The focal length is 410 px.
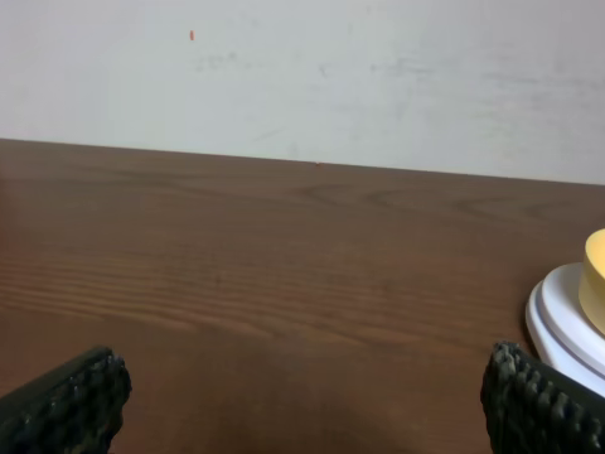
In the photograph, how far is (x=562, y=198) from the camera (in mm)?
554

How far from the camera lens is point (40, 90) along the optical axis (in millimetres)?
596

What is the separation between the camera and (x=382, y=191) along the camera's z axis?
0.549 metres

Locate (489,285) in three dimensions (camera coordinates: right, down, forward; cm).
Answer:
(17.9, 5.6, 38.7)

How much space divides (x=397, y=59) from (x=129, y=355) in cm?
46.7

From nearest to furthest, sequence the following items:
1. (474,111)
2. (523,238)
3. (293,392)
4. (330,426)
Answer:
(330,426) < (293,392) < (523,238) < (474,111)

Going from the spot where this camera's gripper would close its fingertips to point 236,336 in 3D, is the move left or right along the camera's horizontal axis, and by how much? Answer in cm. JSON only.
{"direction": "left", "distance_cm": 5.3}

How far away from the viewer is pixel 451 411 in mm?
272

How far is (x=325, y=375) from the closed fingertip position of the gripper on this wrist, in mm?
212

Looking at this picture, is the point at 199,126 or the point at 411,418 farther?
the point at 199,126

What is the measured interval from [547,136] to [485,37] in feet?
0.566

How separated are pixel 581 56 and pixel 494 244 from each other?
0.289 m

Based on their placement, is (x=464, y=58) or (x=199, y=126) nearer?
(x=464, y=58)

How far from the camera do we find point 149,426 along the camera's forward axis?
0.256 metres

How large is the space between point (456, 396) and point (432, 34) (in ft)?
1.436

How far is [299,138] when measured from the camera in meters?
0.604

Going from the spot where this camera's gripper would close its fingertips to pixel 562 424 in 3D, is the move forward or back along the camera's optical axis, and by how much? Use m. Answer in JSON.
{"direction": "back", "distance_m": 0.022}

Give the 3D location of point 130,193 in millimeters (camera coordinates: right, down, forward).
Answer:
(-213, -41, 511)

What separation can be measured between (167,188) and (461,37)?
42.4 centimetres

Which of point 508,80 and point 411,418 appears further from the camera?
point 508,80

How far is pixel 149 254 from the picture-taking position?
40.8 centimetres

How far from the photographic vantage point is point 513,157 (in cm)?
59.3

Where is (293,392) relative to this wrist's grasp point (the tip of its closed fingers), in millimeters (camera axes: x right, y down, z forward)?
(-7, 80, 185)

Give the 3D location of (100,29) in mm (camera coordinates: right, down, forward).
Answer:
(-269, -263, 547)

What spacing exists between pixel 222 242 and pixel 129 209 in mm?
132

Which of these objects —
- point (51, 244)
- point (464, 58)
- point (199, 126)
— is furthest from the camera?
point (199, 126)

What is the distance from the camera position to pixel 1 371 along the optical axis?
285 mm
